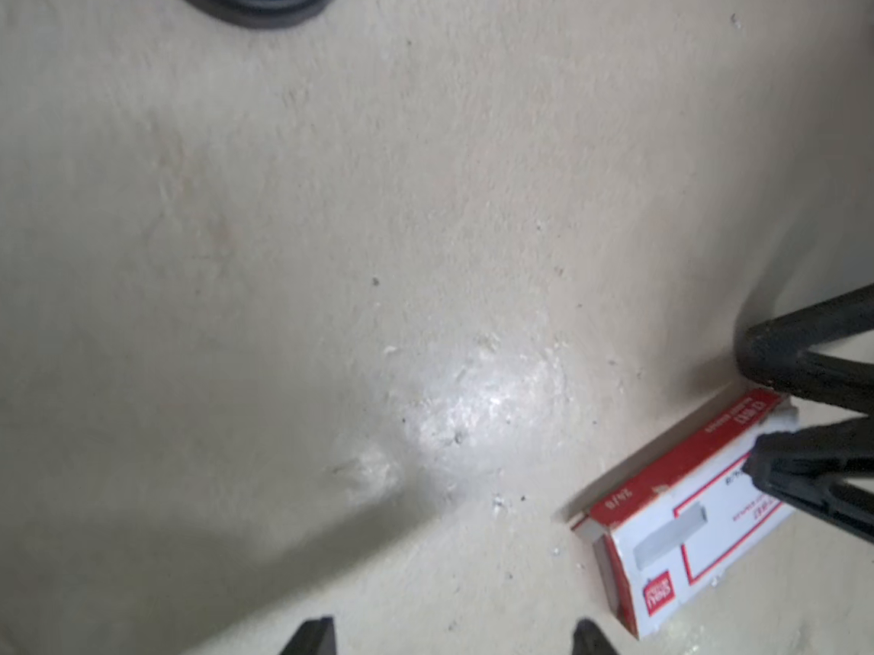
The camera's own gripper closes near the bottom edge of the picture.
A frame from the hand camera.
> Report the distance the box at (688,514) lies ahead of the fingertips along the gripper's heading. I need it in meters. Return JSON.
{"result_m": 0.047}
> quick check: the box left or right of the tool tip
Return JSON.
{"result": "right"}
